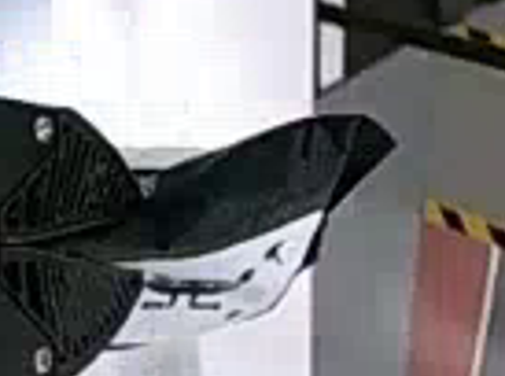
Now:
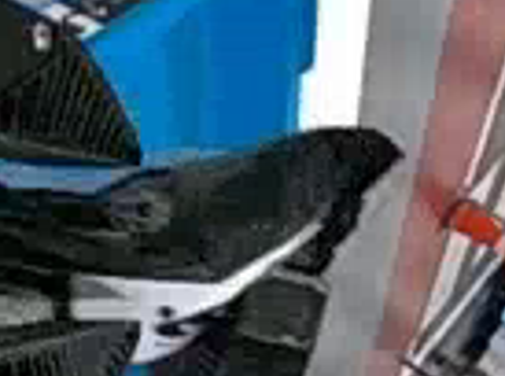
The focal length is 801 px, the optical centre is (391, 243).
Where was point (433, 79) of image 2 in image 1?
out of view
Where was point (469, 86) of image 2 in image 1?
out of view
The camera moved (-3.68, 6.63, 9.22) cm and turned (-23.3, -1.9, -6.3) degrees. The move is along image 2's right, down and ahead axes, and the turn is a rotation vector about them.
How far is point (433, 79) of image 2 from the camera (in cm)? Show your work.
Same point in image 1: out of view, so can't triangulate
Depth ≈ 351.4 cm
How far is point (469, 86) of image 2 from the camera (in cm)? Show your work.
Same point in image 1: out of view, so can't triangulate
Depth ≈ 401.5 cm
